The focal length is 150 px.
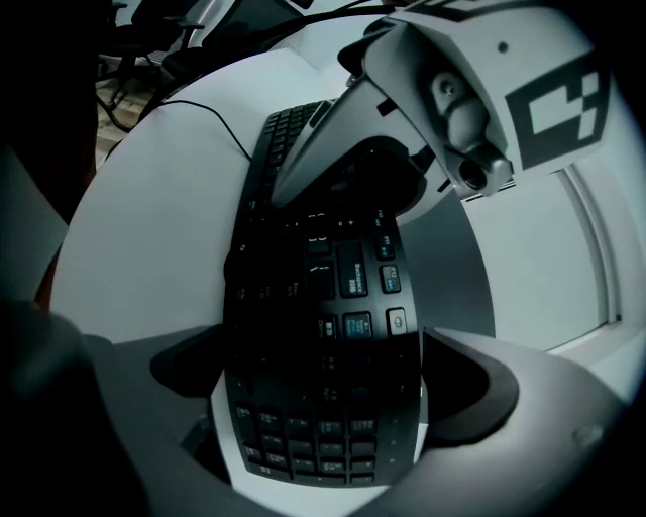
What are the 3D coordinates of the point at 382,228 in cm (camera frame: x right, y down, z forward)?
(4.1, -1.8, 9.9)

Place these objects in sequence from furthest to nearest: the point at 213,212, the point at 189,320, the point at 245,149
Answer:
the point at 245,149
the point at 213,212
the point at 189,320

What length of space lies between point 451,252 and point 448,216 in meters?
0.101

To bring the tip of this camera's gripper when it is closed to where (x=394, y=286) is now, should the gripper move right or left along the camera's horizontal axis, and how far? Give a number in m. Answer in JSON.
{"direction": "right", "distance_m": 0.052}

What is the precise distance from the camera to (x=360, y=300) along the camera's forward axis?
0.090 meters

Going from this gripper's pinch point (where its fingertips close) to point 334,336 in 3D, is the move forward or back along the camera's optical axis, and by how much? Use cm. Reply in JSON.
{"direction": "back", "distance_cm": 2.0}

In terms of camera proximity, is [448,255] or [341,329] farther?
[448,255]

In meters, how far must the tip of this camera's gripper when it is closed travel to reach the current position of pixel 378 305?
0.051

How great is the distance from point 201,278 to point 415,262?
1.497ft

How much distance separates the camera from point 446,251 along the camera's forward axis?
33.1 centimetres

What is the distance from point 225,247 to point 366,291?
117 millimetres

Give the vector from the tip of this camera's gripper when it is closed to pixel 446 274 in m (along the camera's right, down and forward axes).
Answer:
(0.325, -0.005, 0.216)

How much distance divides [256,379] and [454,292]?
0.431 meters

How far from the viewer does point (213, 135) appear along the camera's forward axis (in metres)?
0.125

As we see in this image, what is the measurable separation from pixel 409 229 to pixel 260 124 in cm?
44.2

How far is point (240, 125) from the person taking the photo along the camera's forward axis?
157 mm

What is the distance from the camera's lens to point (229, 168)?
0.136 m

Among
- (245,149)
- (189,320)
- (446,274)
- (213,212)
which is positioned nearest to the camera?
(189,320)

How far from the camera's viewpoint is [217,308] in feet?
0.332

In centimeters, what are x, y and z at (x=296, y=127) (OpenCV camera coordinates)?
(-2.8, -14.3, 14.0)

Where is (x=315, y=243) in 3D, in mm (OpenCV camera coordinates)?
(-4, -8, 103)

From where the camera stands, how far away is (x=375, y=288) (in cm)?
9.0

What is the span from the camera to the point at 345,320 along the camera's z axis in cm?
8.8

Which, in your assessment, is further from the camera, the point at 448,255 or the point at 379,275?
the point at 448,255

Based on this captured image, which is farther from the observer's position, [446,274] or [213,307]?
[446,274]

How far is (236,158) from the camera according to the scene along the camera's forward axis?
0.474 ft

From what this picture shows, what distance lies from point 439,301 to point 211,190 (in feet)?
1.590
